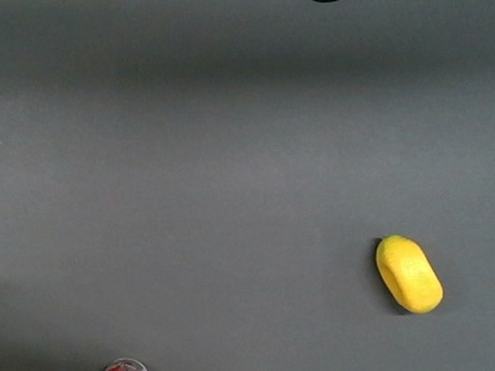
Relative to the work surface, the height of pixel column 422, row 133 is 0.0 centimeters.
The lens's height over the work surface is 58.5 centimeters.
